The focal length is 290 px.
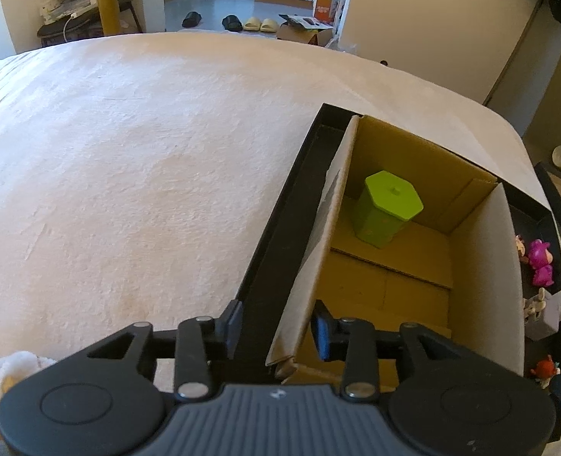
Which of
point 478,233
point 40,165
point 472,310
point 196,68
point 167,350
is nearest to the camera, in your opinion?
point 167,350

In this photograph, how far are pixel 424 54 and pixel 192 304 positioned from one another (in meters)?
1.443

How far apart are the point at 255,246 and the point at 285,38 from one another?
1.279 meters

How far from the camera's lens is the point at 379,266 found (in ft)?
0.739

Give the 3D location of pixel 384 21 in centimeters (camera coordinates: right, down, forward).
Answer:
(46.9, -93.5, 97.2)

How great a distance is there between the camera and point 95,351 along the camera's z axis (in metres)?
0.066

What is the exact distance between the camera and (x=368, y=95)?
1.259 ft

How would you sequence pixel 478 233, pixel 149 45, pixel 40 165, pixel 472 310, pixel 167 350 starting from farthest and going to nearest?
1. pixel 149 45
2. pixel 40 165
3. pixel 478 233
4. pixel 472 310
5. pixel 167 350

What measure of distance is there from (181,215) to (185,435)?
0.211 meters

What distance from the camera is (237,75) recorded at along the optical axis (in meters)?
0.375

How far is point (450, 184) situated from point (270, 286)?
0.571 feet

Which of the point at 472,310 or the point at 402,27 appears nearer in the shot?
the point at 472,310

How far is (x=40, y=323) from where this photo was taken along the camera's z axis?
0.540ft

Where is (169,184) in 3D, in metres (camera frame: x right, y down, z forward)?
(-0.104, -0.041, 0.252)

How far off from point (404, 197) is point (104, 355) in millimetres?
215

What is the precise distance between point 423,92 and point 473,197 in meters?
0.309

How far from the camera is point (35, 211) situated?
22.0 cm

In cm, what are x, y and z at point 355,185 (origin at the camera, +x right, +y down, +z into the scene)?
(6.7, -3.8, 24.5)

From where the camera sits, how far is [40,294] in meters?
0.177

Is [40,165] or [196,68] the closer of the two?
[40,165]

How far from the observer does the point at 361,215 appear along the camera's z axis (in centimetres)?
22.2

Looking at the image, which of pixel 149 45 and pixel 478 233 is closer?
pixel 478 233

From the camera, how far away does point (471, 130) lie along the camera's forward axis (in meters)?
0.379
